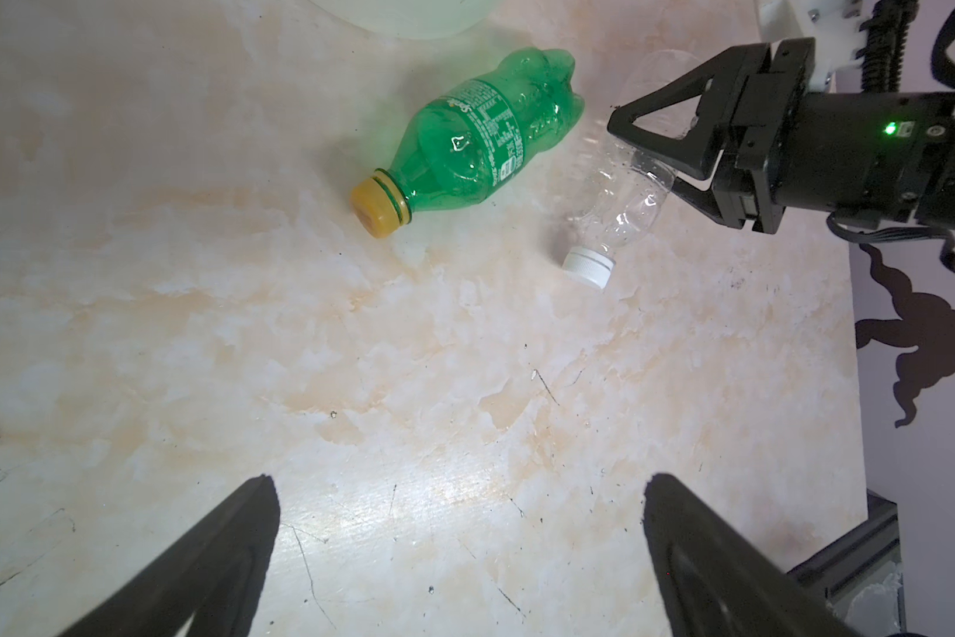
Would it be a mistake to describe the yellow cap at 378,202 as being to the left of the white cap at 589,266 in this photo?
no
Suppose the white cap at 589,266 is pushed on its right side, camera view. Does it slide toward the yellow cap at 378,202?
yes
